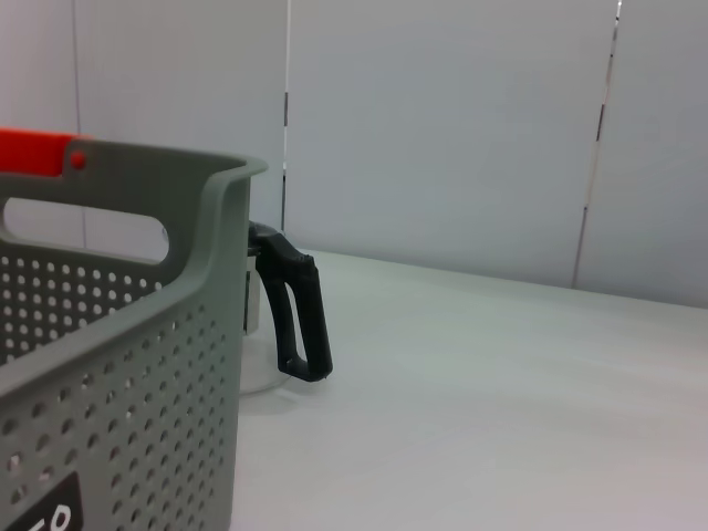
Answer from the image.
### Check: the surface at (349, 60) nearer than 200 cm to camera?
Yes.

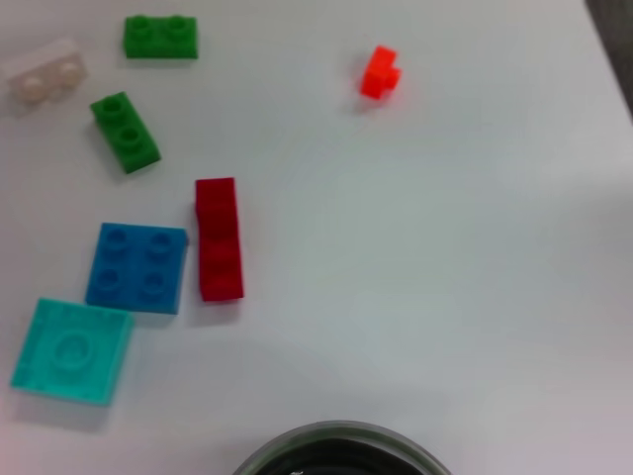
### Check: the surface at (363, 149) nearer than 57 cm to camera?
Yes.

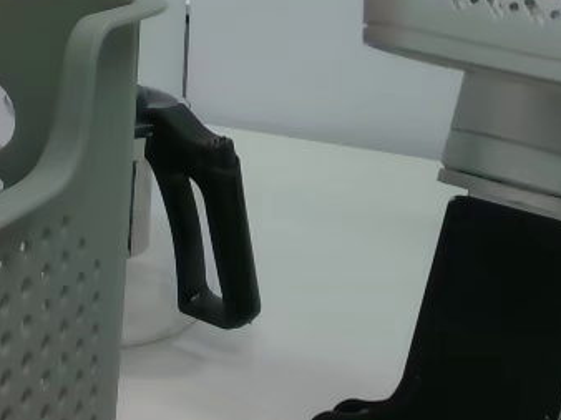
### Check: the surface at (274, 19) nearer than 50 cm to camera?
No.

